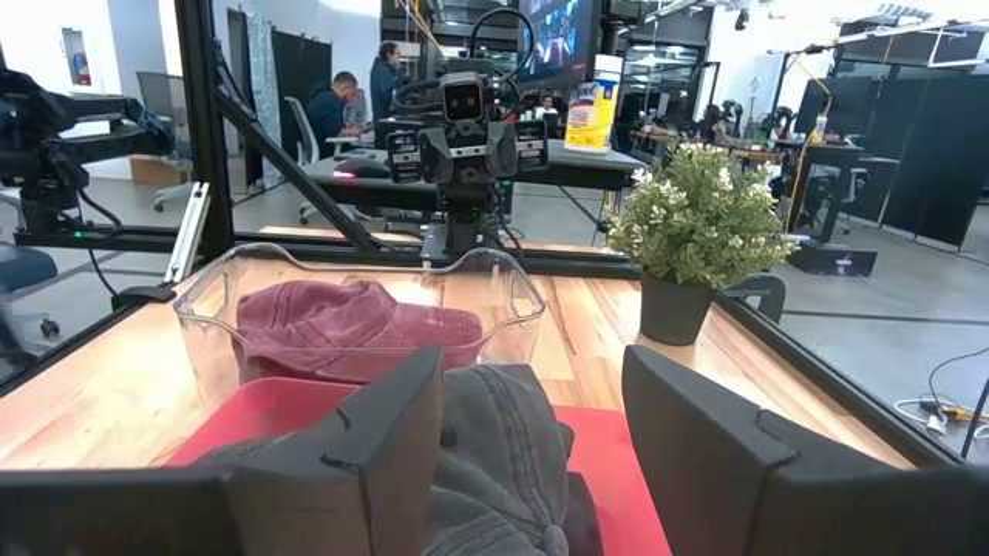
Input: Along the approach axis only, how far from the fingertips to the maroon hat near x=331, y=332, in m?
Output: 0.231 meters
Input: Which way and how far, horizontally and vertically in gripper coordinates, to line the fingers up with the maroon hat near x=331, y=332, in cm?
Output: 12.6 centimeters to the left and 10.7 centimeters down
